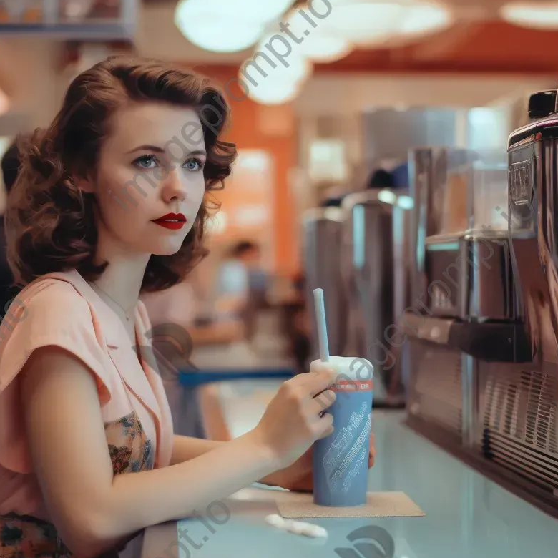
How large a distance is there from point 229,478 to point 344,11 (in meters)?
3.12

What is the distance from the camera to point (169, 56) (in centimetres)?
923

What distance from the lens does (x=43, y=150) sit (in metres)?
1.25

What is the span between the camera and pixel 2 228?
2406mm

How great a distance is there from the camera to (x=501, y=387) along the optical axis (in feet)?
4.76

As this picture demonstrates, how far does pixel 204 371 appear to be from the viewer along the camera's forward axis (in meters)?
3.28

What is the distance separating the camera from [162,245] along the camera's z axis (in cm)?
119

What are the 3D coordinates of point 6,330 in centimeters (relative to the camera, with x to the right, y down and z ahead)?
(-36, 7, 113)

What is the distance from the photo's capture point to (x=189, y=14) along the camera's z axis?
4505 mm

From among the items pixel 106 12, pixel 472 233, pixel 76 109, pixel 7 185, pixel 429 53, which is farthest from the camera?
pixel 429 53

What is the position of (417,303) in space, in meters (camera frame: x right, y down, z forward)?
(0.32, 0.06, 2.00)

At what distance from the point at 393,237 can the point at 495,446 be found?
0.98 meters

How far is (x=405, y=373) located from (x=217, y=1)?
7.93 ft

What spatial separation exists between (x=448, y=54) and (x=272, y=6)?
5217 mm

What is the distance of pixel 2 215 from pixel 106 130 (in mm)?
1273

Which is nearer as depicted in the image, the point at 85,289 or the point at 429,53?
the point at 85,289

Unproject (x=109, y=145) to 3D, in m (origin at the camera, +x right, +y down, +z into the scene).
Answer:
(-0.23, -0.18, 1.19)

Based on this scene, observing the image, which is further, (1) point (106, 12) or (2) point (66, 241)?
(1) point (106, 12)

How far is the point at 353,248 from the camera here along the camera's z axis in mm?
2455

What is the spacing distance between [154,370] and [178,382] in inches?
75.9

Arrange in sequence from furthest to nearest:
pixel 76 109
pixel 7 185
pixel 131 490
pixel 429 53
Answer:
1. pixel 429 53
2. pixel 7 185
3. pixel 76 109
4. pixel 131 490

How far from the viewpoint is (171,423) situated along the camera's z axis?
1296 millimetres

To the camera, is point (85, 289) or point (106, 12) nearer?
point (85, 289)
